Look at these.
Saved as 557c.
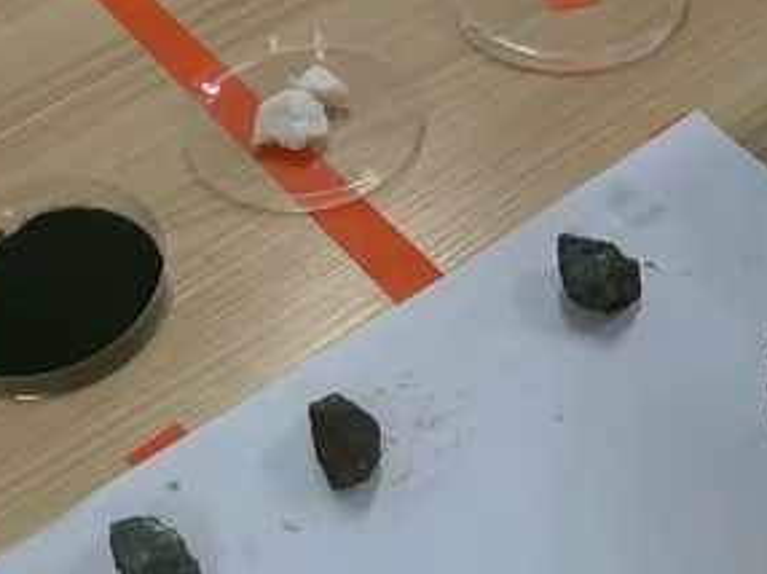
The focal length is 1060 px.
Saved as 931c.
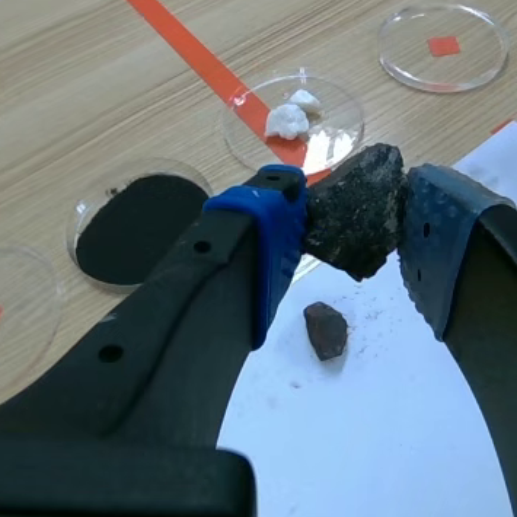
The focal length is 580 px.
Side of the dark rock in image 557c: left.
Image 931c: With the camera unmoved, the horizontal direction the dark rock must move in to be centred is left.
